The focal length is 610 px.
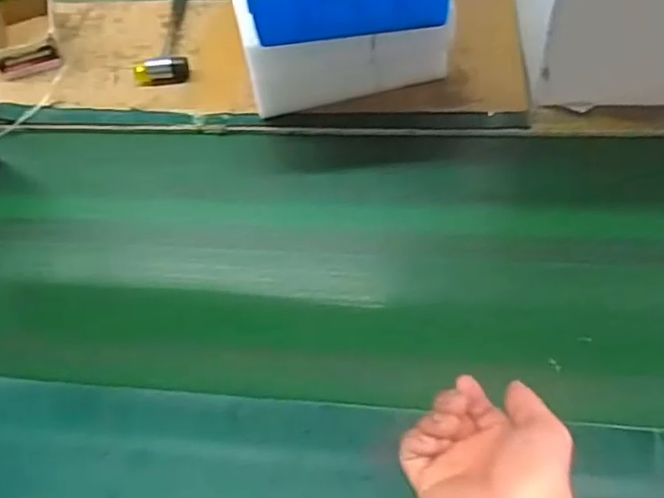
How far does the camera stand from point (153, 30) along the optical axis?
3.425 feet

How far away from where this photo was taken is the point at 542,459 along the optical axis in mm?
372

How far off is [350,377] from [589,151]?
1.523 feet

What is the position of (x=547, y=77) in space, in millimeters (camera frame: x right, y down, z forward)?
(286, -229, 808)

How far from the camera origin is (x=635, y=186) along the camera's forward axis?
896mm

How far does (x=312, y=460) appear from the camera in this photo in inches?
23.64

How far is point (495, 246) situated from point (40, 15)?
890mm

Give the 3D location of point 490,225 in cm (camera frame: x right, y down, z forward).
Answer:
(24.3, -3.7, 94.2)

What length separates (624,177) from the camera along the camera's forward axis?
0.887 m

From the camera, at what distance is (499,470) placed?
0.376m

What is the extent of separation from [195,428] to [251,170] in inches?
15.22

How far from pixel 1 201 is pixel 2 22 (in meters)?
0.418

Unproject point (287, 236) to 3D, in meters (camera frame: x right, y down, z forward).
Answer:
(-0.066, -0.020, 0.873)

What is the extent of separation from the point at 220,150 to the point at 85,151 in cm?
20.0

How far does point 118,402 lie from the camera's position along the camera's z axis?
2.107ft

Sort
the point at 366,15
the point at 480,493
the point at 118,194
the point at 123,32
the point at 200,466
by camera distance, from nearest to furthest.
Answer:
the point at 480,493
the point at 200,466
the point at 366,15
the point at 118,194
the point at 123,32

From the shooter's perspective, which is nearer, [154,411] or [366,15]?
[154,411]

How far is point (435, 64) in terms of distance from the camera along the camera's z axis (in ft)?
2.761

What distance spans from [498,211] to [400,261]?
176mm

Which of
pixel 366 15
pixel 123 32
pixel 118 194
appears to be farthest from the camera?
pixel 123 32

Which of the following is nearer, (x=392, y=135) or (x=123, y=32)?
(x=392, y=135)

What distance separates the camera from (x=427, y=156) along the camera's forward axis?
0.853m

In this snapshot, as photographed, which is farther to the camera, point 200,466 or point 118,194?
point 118,194
